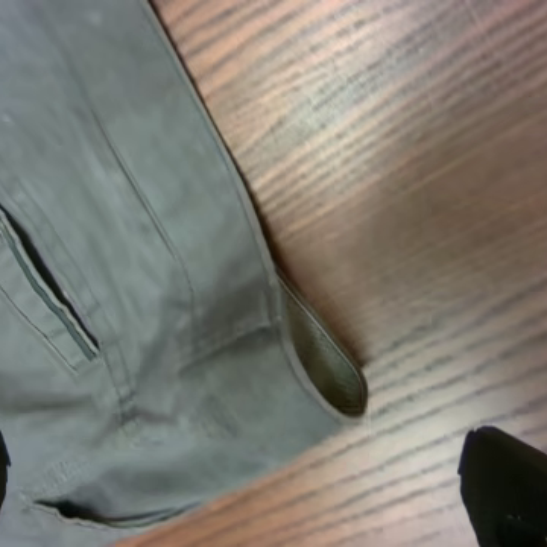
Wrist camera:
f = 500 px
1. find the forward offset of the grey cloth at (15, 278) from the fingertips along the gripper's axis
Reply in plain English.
Moving straight along its axis, the tool tip reaches the level of the grey cloth at (15, 278) after 134 millimeters.
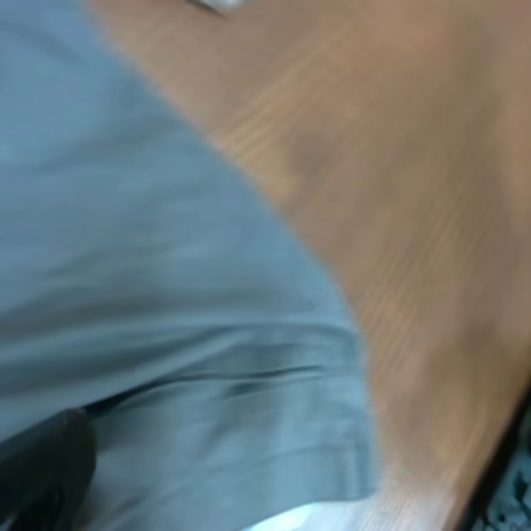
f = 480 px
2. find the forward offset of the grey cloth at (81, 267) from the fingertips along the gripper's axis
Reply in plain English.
Moving straight along its axis, the tool tip reaches the level of the grey cloth at (81, 267) after 195 millimeters.
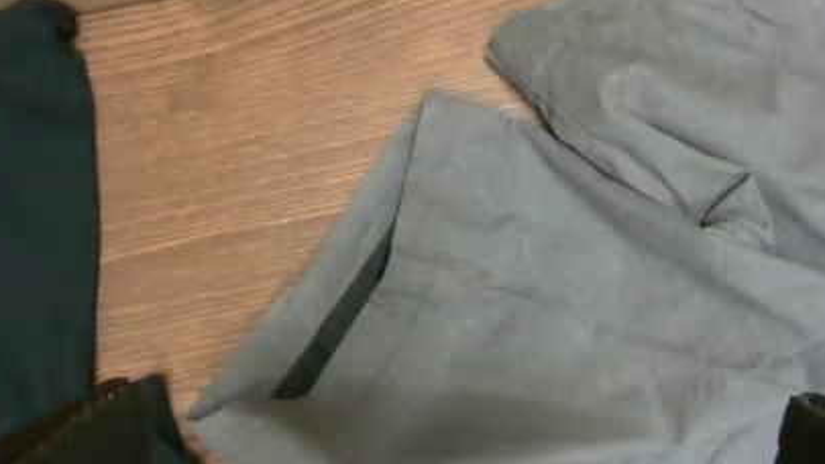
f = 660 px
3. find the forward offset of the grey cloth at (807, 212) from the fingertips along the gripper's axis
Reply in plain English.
Moving straight along its axis, the tool tip reaches the level of the grey cloth at (807, 212) after 271 millimeters.
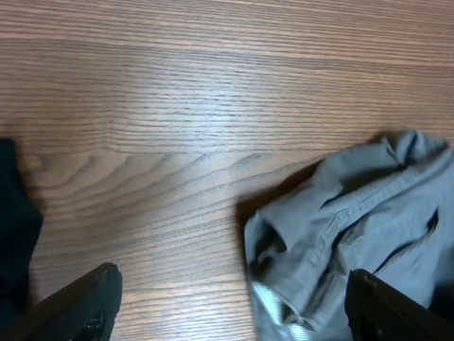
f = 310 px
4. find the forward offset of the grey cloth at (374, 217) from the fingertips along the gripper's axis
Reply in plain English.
Moving straight along its axis, the tool tip reaches the level of the grey cloth at (374, 217) after 190 millimeters.
